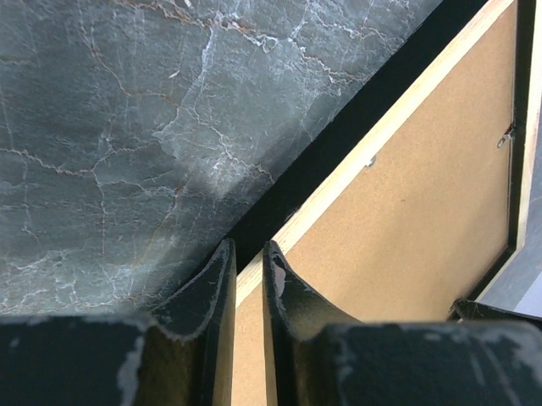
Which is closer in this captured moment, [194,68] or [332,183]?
[194,68]

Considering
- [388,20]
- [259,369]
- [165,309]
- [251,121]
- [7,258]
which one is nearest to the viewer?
[165,309]

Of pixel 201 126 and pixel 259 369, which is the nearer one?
pixel 201 126

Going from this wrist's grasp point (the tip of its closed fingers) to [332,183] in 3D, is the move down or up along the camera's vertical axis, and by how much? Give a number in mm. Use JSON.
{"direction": "up", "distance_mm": 27}

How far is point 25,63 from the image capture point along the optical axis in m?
0.090

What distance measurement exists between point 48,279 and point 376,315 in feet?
0.796

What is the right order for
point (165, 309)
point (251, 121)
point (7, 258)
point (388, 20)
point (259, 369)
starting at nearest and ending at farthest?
1. point (165, 309)
2. point (7, 258)
3. point (251, 121)
4. point (388, 20)
5. point (259, 369)

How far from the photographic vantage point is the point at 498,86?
0.239 metres

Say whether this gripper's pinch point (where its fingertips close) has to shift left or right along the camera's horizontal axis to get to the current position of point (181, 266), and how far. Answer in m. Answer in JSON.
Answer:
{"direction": "left", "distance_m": 0.028}

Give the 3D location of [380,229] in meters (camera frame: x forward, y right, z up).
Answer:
(0.226, 0.066, -0.016)

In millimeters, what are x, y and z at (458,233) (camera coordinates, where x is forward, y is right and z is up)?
(313, 157, -26)

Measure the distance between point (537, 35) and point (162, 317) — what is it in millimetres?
261

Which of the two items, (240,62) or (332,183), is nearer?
(240,62)

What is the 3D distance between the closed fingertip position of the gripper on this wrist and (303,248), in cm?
4.4

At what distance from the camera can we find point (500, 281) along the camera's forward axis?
20.30 inches

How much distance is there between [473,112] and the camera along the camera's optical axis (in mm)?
235

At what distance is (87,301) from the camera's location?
0.434 ft

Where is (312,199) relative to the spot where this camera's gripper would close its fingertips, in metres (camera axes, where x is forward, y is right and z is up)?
(0.009, 0.027, 0.021)

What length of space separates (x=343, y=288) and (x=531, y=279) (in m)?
0.595

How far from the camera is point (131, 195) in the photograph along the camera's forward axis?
12.5cm

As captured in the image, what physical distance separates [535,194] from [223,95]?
16.92 inches

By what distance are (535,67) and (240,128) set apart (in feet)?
0.704

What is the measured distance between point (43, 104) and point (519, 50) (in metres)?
0.262

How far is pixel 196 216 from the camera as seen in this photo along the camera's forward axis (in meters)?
0.146

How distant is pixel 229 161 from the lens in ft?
0.472

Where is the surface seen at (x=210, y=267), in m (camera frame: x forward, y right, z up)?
(0.111, -0.019, -0.020)

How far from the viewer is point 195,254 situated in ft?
0.506
